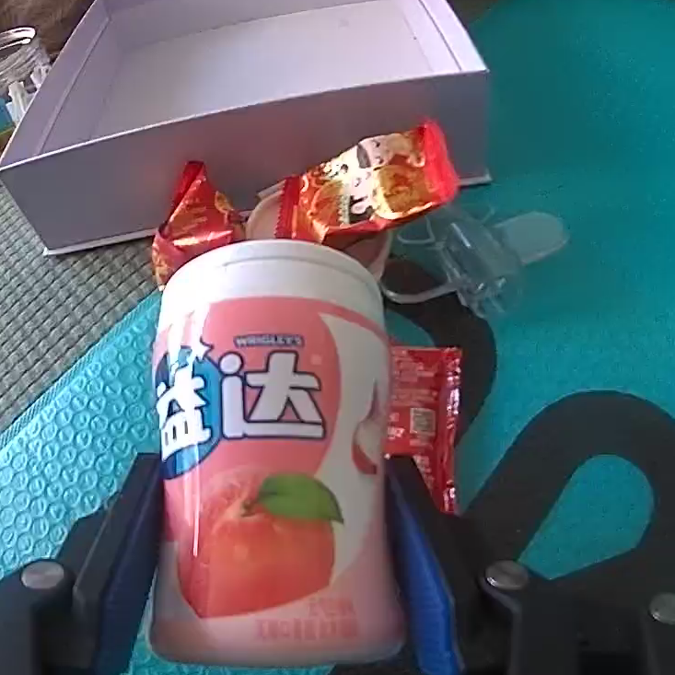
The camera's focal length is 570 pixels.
the depth move for the white box at x=269, y=66 to reach the pink gum tub at x=273, y=453, relative to the camera, is closer
Pushing the pink gum tub at x=273, y=453 to the red snack packets at x=352, y=200 moves it, in depth from the camera, farther
For the pink gum tub at x=273, y=453 versus the white box at x=269, y=66 in the camera frame, the vertical direction is down.
the on-screen vertical direction for getting the red snack packets at x=352, y=200 to the white box at x=269, y=66 is up
